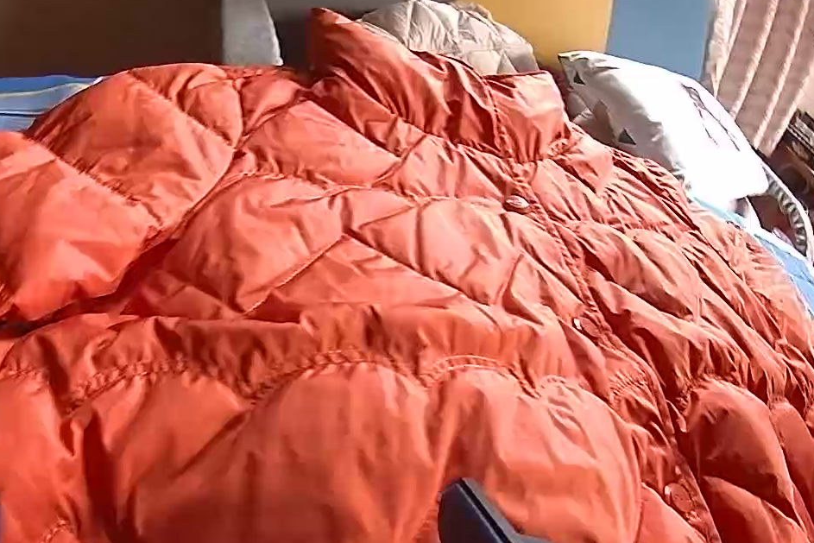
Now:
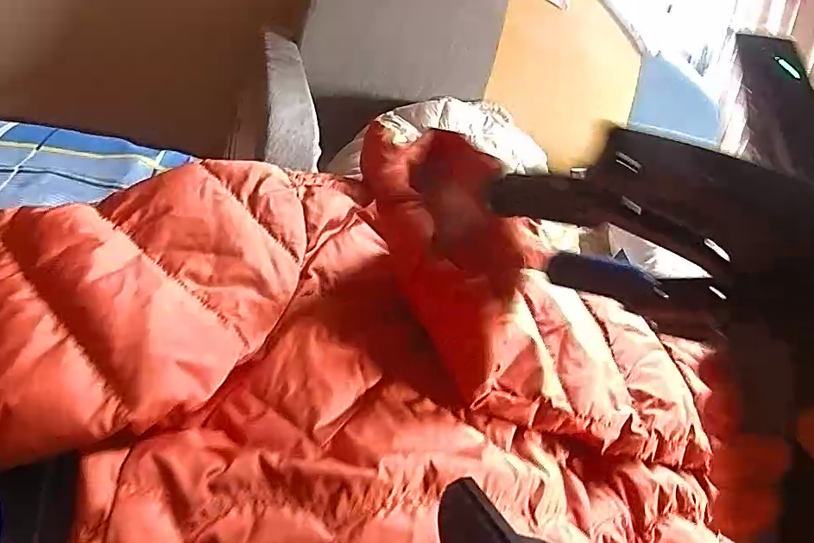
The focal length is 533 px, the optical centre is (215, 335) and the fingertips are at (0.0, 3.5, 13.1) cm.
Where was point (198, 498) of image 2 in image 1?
[80, 372]
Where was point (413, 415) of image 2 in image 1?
[361, 273]
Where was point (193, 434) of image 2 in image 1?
[97, 317]
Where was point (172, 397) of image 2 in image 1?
[63, 277]
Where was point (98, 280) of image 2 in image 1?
out of view
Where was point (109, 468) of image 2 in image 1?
out of view
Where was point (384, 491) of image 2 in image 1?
[310, 347]
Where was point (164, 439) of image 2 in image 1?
[59, 324]
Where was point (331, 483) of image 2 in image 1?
[239, 340]
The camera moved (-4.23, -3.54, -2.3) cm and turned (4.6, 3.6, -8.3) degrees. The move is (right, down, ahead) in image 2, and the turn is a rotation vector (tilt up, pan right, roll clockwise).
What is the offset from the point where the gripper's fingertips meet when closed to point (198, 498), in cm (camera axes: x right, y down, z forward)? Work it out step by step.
In image 1: (80, 372)
Lens distortion: small
Without the rotation = (80, 372) rotated by (-4.6, -3.6, 8.3) degrees = (35, 393)
Disparity in x = 35 - 198 = -163 px
Pixels from centre = 35 - 215 = -180 px
Depth = (focal length · move right - pixels from centre · move ahead) / disparity = (533 · (-4.23) - (-180) · (-2.3)) / (-163) = (-2254.59 - 414) / (-163) = -2668.59 / (-163) = 16.4 cm
Right of the camera ≈ -0.5 cm
Down from the camera ≈ 5.2 cm
Offset = (right, down, depth) - fingertips = (-0.5, 5.2, 16.4) - (0.0, 3.5, 13.1) = (-0.5, 1.7, 3.3) cm
Between the fingers? no
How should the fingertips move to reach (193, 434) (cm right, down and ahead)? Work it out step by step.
In image 1: (97, 317)
Lens distortion: small
Without the rotation = (97, 317) rotated by (-4.6, -3.6, 8.3) degrees = (62, 340)
Disparity in x = 62 - 193 = -131 px
Pixels from centre = 62 - 215 = -153 px
Depth = (focal length · move right - pixels from centre · move ahead) / disparity = (533 · (-4.23) - (-153) · (-2.3)) / (-131) = (-2254.59 - 351.9) / (-131) = -2606.49 / (-131) = 19.9 cm
Right of the camera = (x - centre x) · depth / focal length = (193 - 215) · 19.9 / 533 = -0.8 cm
Down from the camera = (y - centre y) · depth / focal length = (434 - 335) · 19.9 / 533 = 3.7 cm
Offset = (right, down, depth) - fingertips = (-0.8, 3.7, 19.9) - (0.0, 3.5, 13.1) = (-0.8, 0.2, 6.8) cm
Between the fingers? no
